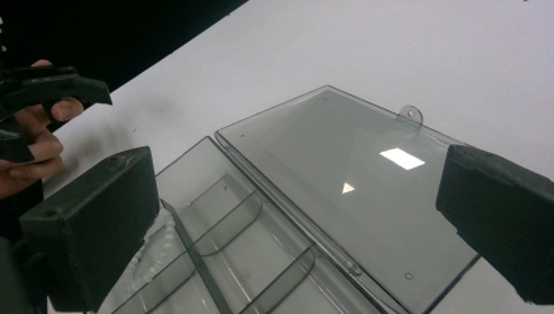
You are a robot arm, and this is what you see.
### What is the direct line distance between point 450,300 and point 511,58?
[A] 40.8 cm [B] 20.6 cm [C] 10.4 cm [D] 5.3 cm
B

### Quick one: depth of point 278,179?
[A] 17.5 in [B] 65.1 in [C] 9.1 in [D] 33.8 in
C

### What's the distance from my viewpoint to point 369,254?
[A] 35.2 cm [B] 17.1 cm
B

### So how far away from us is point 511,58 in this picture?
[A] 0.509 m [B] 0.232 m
B

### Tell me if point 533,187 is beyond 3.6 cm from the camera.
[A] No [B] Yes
B

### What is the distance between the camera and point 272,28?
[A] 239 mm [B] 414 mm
B

